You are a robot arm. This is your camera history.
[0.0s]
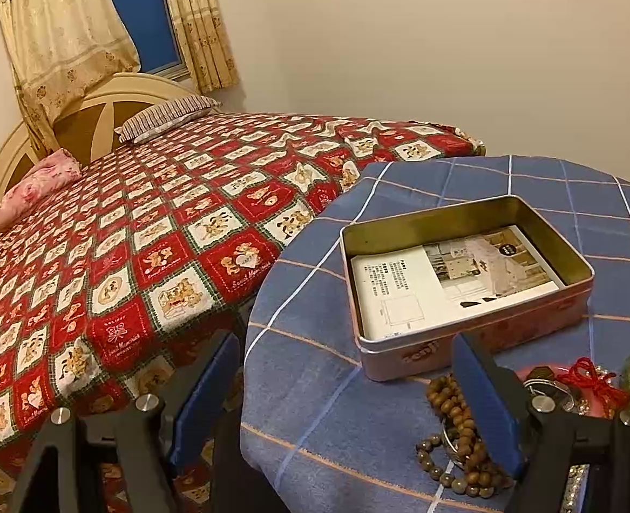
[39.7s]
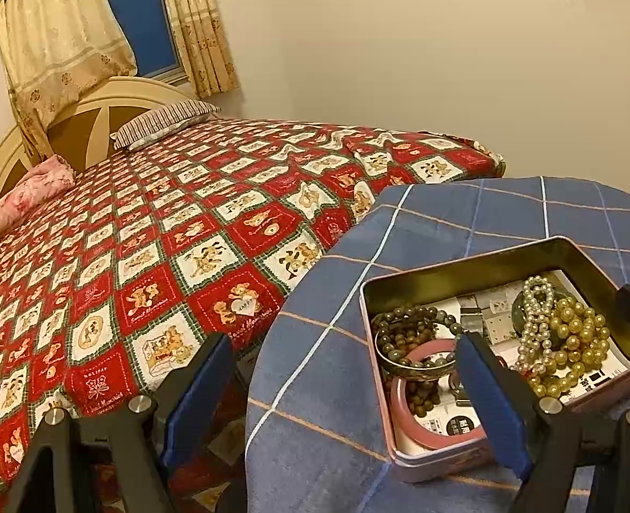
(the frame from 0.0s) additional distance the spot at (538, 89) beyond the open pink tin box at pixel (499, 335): 32 inches
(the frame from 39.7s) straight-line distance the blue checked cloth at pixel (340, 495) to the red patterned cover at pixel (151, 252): 17 inches
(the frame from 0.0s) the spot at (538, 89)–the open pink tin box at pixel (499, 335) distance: 54 inches
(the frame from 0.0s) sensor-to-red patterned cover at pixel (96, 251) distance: 22 inches
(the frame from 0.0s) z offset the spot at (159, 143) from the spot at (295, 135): 23 inches
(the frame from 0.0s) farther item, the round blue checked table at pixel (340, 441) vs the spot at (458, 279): The spot at (458, 279)
